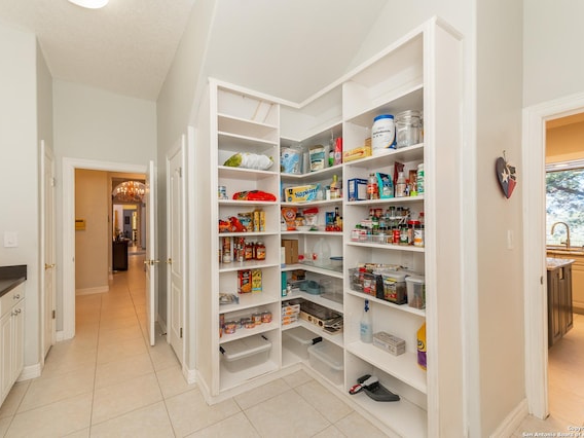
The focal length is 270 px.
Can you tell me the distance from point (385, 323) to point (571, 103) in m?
1.85

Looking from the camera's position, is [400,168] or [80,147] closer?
[400,168]

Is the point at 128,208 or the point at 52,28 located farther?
the point at 128,208

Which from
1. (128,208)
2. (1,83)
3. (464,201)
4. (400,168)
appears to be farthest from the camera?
(128,208)

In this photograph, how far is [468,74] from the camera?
154 cm

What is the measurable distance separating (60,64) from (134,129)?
948mm

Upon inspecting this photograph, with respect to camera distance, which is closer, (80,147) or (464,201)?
(464,201)

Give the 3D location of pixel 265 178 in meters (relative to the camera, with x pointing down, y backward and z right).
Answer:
(-0.38, -2.46, -0.25)

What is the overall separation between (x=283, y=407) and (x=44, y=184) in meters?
2.94

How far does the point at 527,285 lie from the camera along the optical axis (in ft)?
6.12

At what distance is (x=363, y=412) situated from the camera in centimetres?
185

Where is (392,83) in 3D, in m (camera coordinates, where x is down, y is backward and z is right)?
(-0.99, -1.97, 0.73)

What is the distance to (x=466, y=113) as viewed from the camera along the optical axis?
154 cm

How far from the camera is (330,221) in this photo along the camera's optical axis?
2469mm

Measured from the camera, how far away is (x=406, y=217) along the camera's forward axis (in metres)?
1.84

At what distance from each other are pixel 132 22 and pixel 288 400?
11.3 ft

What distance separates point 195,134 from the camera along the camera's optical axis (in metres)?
2.28

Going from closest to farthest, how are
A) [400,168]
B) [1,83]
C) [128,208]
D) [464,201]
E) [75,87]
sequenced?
[464,201] → [400,168] → [1,83] → [75,87] → [128,208]

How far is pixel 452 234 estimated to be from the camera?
1.52m

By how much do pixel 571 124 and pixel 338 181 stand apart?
3510mm

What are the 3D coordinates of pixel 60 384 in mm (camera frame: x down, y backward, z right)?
(1381, -2159, -1942)

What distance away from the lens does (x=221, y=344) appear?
91.8 inches

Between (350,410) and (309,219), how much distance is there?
5.05ft
